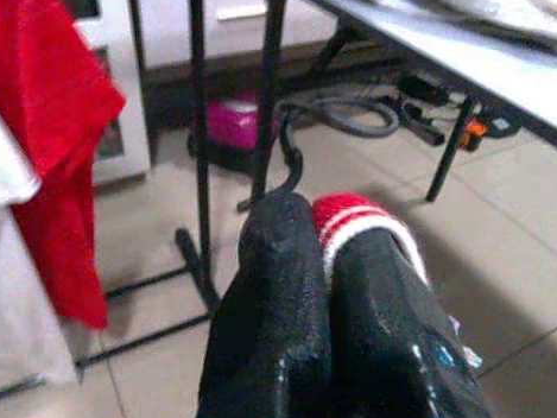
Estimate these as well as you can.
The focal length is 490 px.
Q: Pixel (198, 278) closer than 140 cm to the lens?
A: Yes.
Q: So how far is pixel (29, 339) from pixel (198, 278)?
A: Approx. 37.3 cm.
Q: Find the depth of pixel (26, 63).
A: Approx. 49.5 cm.
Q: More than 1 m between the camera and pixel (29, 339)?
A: No.
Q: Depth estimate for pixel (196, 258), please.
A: Approx. 113.8 cm.
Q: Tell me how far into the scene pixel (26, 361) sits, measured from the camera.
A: Approx. 87.4 cm.
